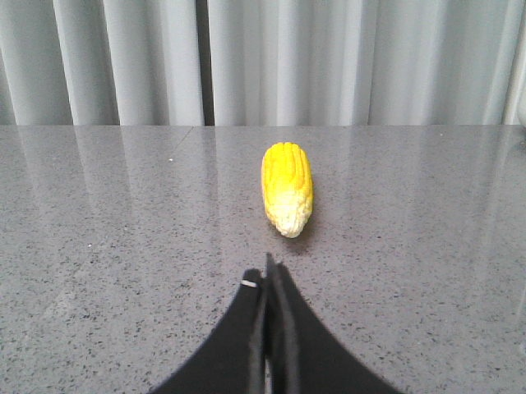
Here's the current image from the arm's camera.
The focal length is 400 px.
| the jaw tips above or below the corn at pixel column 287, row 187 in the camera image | below |
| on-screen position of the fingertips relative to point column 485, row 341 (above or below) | above |
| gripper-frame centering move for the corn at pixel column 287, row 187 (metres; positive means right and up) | 0.018, -0.048 |
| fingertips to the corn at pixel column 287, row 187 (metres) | 0.226 |
